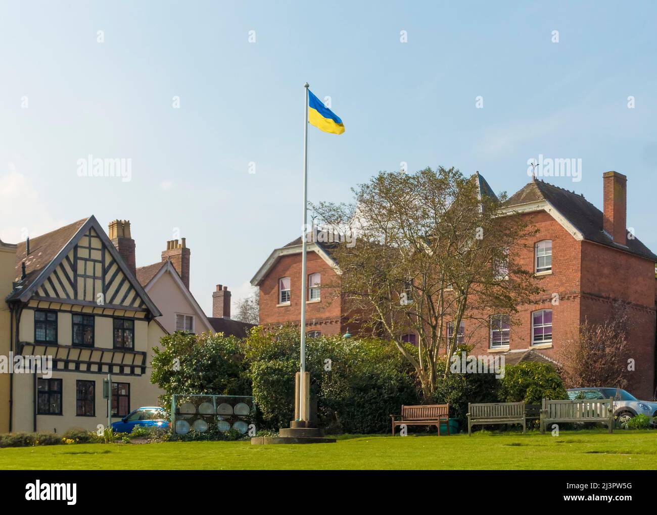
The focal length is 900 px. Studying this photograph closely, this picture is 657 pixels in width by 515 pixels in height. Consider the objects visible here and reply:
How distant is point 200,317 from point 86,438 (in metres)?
23.5

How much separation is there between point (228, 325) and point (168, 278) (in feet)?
29.5

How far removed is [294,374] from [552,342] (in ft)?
51.4

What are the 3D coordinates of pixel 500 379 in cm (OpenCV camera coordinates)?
(526, 376, 2755)

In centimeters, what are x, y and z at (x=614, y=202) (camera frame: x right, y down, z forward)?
(1319, -255, 4144)

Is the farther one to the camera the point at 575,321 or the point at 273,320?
the point at 273,320

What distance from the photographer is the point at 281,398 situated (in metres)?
27.7

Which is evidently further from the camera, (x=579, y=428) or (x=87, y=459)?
(x=579, y=428)

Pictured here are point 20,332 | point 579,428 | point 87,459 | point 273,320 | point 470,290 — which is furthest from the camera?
point 273,320

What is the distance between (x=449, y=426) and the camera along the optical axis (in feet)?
85.1

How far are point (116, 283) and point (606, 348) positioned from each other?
71.5ft

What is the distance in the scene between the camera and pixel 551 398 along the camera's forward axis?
26516 millimetres

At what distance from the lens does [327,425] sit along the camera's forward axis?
29.1 meters

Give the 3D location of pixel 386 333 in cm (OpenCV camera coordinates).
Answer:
(258, 339, 4000)

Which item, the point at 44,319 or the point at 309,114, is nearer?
the point at 309,114

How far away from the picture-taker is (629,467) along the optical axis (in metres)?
13.5

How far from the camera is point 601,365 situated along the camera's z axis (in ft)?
122

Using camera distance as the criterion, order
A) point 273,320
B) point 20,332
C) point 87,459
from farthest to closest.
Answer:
point 273,320
point 20,332
point 87,459

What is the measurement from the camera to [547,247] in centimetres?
4025

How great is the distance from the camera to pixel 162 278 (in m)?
47.8

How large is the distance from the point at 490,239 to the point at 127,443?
41.6ft

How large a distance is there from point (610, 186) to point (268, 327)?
18.5 metres
